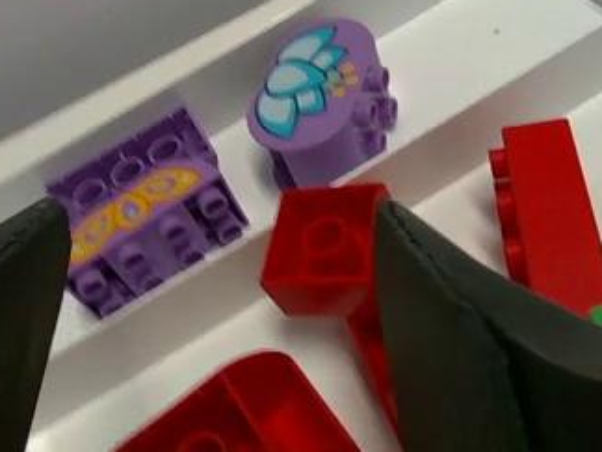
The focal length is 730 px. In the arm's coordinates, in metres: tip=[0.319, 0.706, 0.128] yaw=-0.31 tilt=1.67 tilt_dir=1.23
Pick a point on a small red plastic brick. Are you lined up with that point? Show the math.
Small red plastic brick: at (251, 451)
Spot straight below the gripper: (295, 353)
Gap right in the picture ≈ -0.010 m
Gap up in the picture ≈ -0.026 m
Picture right, in the arm's axes = (cos(yaw), sin(yaw)) = (cos(-0.31), sin(-0.31)) = (0.952, -0.305)
Picture up, in the arm's axes = (-sin(yaw), cos(yaw)) = (0.305, 0.952)
Move = gap right × picture right + gap up × picture up = -0.010 × (0.952, -0.305) + (-0.026) × (0.305, 0.952) = (-0.017, -0.022) m
Goal = tip + move = (0.319, 0.706) + (-0.017, -0.022) = (0.302, 0.684) m
Length of the move = √((-0.017)² + (-0.022)²) = 0.028 m
Lined up (within 0.02 m)? 0.028 ≥ 0.02, so no
